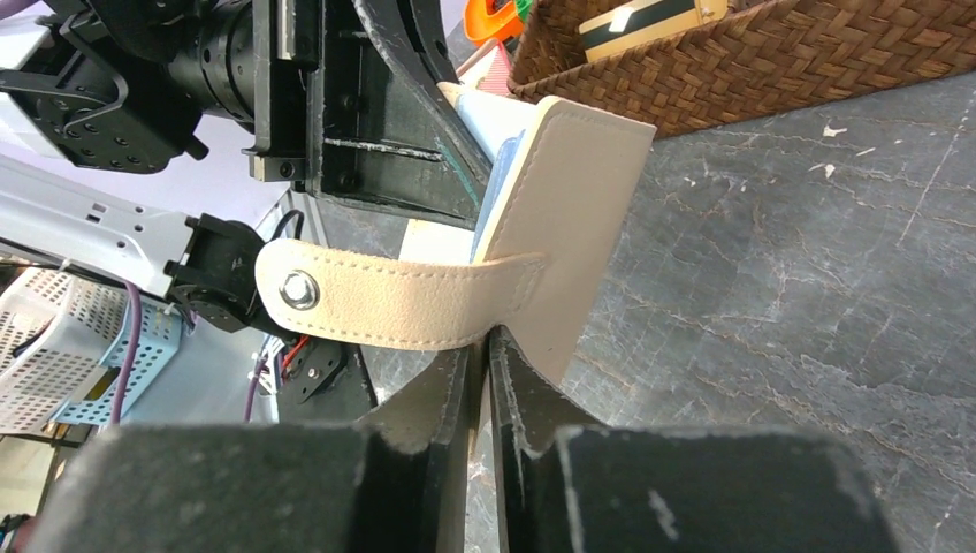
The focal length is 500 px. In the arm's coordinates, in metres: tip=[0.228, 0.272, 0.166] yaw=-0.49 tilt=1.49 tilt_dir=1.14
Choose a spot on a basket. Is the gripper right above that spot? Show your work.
Basket: pixel (794, 54)
Spot straight below the gripper: (668, 446)
Gap right in the image ≈ 0.120 m
Gap up in the image ≈ 0.168 m
Image right, in the arm's axes = (cos(yaw), sin(yaw)) = (cos(-0.49), sin(-0.49)) = (0.882, -0.471)
Image up, in the arm's axes = (-sin(yaw), cos(yaw)) = (0.471, 0.882)
Move = gap right × image right + gap up × image up = 0.120 × (0.882, -0.471) + 0.168 × (0.471, 0.882) = (0.185, 0.092) m
Target = tip + move = (0.228, 0.272) + (0.185, 0.092) = (0.413, 0.364) m
Distance to move = √(0.185² + 0.092²) = 0.207 m
Lined up (within 0.02 m)? 0.207 ≥ 0.02, so no
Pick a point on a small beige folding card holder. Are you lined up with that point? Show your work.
Small beige folding card holder: pixel (397, 304)
Spot straight below the gripper: (668, 446)
Gap right in the image ≈ 0.009 m (measured parallel to the ground, though from here the point appears left of the landing spot)
Gap up in the image ≈ -0.012 m (measured parallel to the ground, though from here the point appears above the landing spot)
Image right, in the arm's axes = (cos(yaw), sin(yaw)) = (cos(-0.49), sin(-0.49)) = (0.882, -0.471)
Image up, in the arm's axes = (-sin(yaw), cos(yaw)) = (0.471, 0.882)
Move = gap right × image right + gap up × image up = 0.009 × (0.882, -0.471) + (-0.012) × (0.471, 0.882) = (0.002, -0.015) m
Target = tip + move = (0.228, 0.272) + (0.002, -0.015) = (0.230, 0.257) m
Distance to move = √(0.002² + (-0.015)²) = 0.015 m
Lined up (within 0.02 m)? 0.015 < 0.02, so yes
